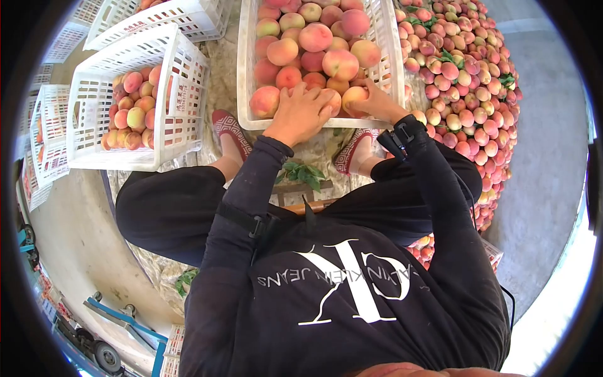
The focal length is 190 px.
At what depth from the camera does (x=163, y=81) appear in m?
0.268

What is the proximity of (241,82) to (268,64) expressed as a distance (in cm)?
13.0

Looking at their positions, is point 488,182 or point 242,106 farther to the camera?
point 488,182

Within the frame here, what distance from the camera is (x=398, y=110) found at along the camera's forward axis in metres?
0.318

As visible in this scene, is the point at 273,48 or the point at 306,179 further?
the point at 306,179

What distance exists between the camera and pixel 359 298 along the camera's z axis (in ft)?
0.604

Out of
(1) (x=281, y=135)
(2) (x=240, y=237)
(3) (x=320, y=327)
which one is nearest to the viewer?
(3) (x=320, y=327)

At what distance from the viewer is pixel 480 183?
0.313m

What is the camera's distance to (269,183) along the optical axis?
29.8 cm

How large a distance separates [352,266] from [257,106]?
33.1 cm

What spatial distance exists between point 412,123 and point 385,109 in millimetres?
61

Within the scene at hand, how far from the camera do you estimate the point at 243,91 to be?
316 mm

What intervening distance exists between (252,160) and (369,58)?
1.183ft

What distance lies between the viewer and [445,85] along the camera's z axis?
0.546m

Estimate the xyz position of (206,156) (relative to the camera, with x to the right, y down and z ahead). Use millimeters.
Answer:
(-351, -107, 601)

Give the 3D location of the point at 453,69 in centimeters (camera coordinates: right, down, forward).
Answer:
(56.1, -44.7, 46.9)

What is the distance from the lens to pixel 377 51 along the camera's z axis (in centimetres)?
35.8

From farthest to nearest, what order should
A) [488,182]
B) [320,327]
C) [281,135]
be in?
[488,182] > [281,135] > [320,327]

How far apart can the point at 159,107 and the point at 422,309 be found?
0.533 meters

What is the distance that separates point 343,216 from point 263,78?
38.8 cm

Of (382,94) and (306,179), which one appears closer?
(382,94)

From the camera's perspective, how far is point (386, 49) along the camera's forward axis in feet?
1.155

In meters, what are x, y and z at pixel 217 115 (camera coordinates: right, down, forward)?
(-0.282, -0.225, 0.533)
